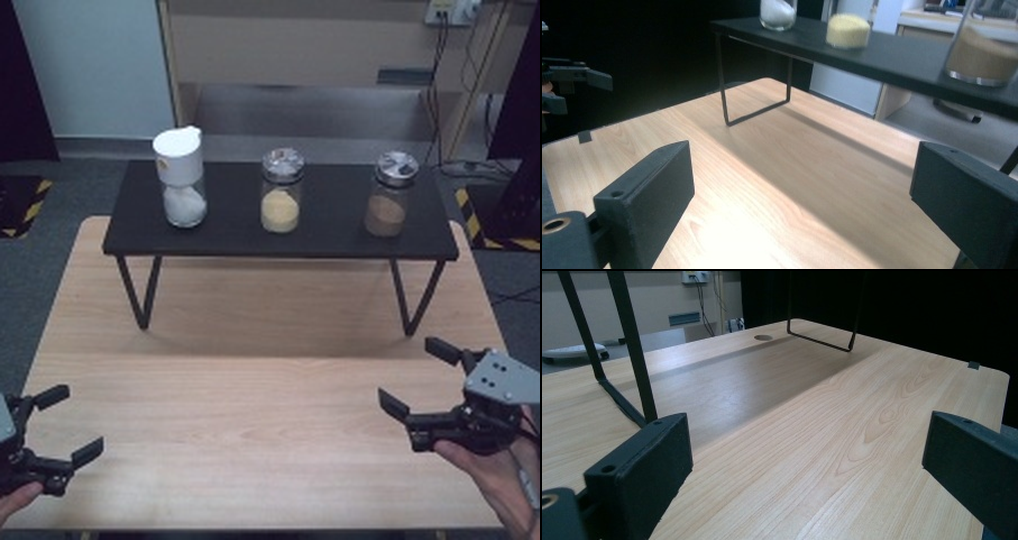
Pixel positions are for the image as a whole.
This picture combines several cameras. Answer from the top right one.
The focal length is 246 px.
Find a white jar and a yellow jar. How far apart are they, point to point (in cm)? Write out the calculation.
White jar: pixel (778, 12), depth ≈ 39.1 cm
Yellow jar: pixel (847, 29), depth ≈ 30.4 cm
Offset across the image ≈ 10.9 cm
Depth offset = 39.1 - 30.4 = 8.7 cm
Straight-line distance = √(offset across the image² + depth offset²) = √(10.9² + 8.7²) = 13.9 cm
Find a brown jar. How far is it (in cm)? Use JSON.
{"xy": [985, 53], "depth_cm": 22.2}
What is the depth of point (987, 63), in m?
0.223
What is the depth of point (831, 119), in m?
0.634
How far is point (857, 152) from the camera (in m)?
0.514
